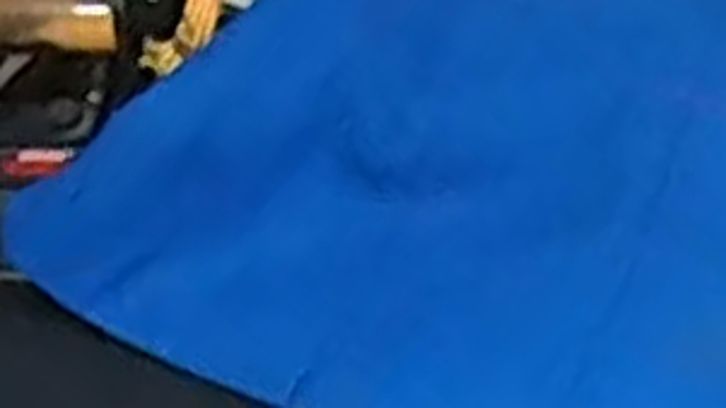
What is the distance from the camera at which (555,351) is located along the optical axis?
68.9cm

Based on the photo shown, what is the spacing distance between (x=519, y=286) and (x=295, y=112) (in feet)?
0.438

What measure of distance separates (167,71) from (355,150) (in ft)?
0.308

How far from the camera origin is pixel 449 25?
0.776 metres

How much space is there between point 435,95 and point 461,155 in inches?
1.36

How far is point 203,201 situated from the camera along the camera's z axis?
2.363 feet

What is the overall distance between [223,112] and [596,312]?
0.194 metres

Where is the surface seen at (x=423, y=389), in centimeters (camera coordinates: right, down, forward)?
(2.6, 7.9, 67.9)

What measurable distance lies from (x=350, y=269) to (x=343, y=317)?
0.077 feet

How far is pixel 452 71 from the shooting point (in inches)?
29.86

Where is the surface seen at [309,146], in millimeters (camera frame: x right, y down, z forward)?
(-24, -26, 735)

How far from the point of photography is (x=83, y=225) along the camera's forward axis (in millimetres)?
712

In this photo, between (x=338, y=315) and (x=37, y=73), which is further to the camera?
(x=37, y=73)

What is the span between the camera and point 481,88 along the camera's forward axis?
2.475 feet

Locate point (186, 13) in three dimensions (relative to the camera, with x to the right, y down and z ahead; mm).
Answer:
(-79, -86, 728)

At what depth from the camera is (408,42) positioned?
2.517 ft

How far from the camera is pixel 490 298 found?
0.701 m

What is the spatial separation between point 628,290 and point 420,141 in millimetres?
118

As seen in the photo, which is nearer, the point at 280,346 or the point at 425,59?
the point at 280,346

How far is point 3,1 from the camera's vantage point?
0.731 meters
